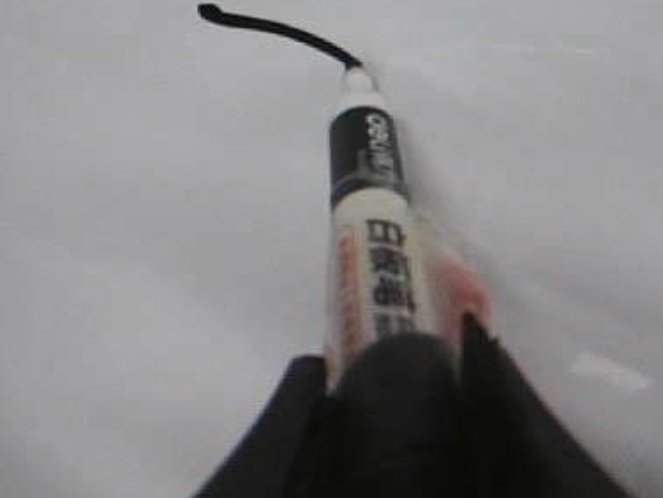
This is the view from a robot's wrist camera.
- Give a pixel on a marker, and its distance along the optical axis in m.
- (369, 239), 0.144 m
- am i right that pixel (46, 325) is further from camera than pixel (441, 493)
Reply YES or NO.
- YES
